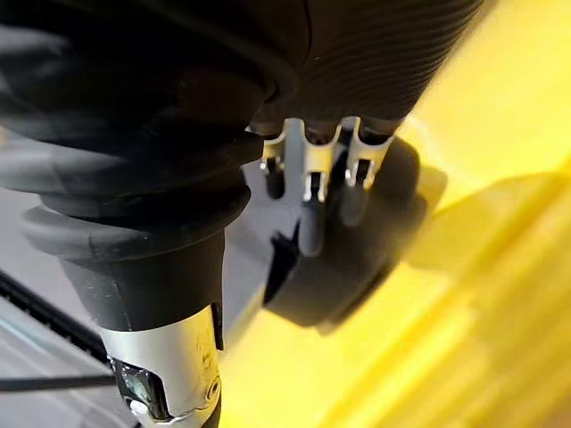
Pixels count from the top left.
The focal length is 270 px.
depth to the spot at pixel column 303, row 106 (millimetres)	82
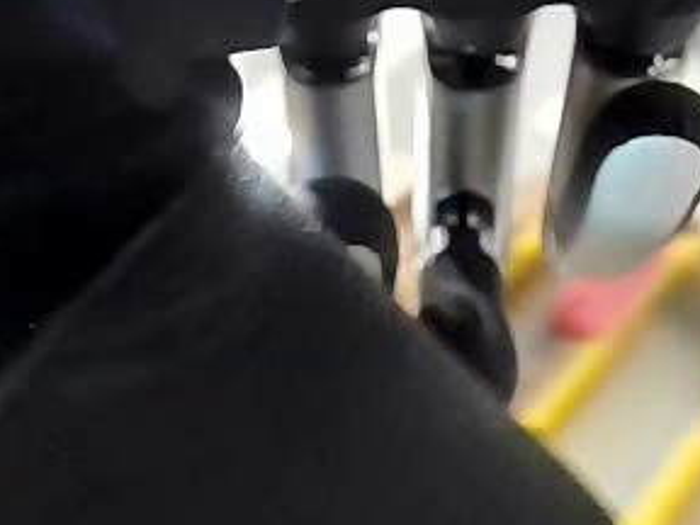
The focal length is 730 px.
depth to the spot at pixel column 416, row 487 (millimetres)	59
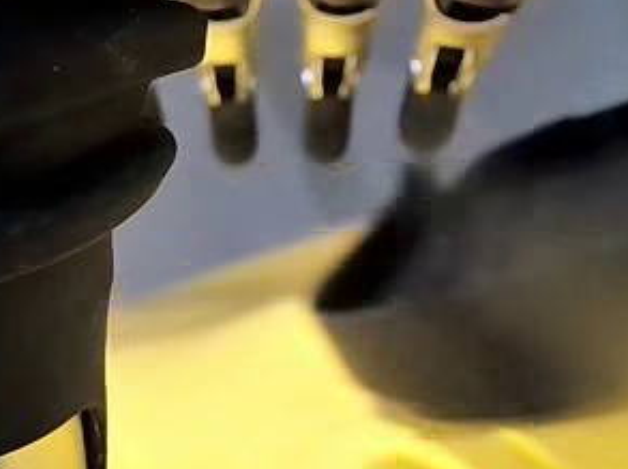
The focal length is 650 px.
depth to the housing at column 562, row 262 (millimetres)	184
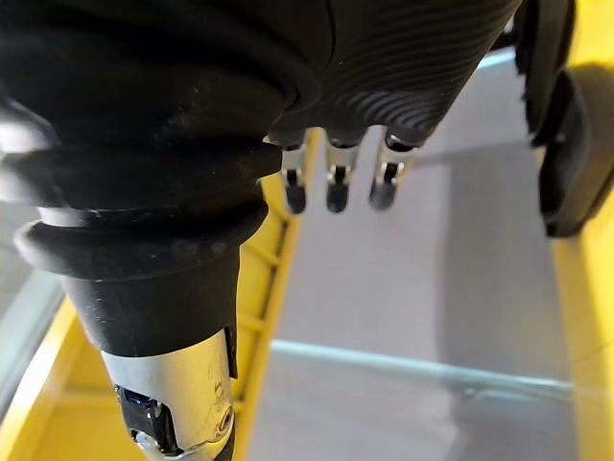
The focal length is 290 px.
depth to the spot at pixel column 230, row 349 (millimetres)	66
